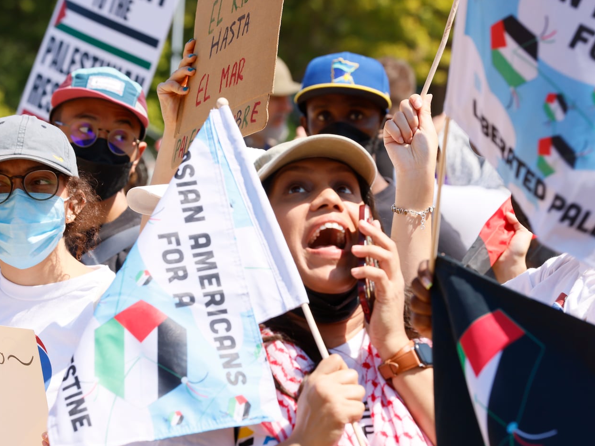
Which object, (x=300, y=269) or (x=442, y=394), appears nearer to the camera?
(x=442, y=394)

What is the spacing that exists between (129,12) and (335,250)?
351 cm

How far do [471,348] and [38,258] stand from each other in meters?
1.68

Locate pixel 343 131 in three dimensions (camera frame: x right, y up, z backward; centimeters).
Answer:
(22, 44, -394)

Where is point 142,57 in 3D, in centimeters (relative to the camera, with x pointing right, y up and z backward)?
(-99, 106, -521)

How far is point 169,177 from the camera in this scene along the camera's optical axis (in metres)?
3.00

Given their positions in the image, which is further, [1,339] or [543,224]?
[1,339]

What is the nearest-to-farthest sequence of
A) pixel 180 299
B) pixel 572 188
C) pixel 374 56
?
pixel 572 188
pixel 180 299
pixel 374 56

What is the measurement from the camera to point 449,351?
1.78m

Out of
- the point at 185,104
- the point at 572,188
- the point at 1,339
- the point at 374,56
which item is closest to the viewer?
the point at 572,188

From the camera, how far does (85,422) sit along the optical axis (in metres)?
1.89

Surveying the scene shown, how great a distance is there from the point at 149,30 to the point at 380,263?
140 inches

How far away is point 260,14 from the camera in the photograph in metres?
2.64

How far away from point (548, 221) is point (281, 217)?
3.04ft

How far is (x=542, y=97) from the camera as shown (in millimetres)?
1660

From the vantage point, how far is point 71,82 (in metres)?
3.87

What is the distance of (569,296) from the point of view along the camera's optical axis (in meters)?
2.23

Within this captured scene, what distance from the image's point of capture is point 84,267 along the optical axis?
9.65ft

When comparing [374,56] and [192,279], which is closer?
[192,279]

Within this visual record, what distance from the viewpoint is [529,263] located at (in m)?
3.15

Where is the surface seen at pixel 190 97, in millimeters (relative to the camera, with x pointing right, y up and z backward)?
(-389, 457, -2963)

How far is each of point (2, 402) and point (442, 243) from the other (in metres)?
1.69

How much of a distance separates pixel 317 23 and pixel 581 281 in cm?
1344
